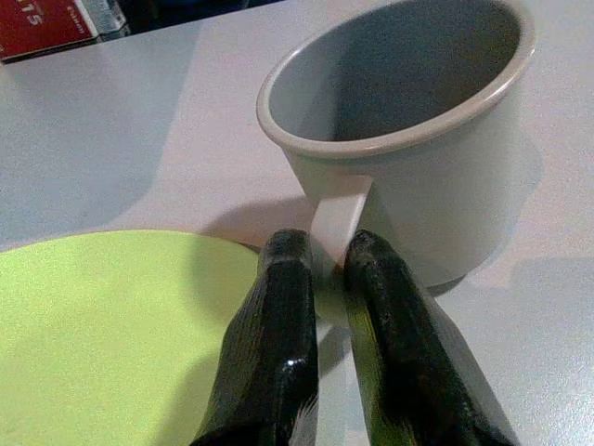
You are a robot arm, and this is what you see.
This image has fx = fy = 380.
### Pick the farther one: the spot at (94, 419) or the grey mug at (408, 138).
The spot at (94, 419).

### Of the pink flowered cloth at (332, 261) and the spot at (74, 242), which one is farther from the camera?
No pink flowered cloth visible.

